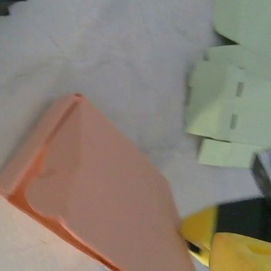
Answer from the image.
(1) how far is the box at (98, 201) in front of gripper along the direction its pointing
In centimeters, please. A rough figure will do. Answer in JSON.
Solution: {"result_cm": 10}
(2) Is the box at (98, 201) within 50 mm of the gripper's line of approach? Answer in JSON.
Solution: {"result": false}
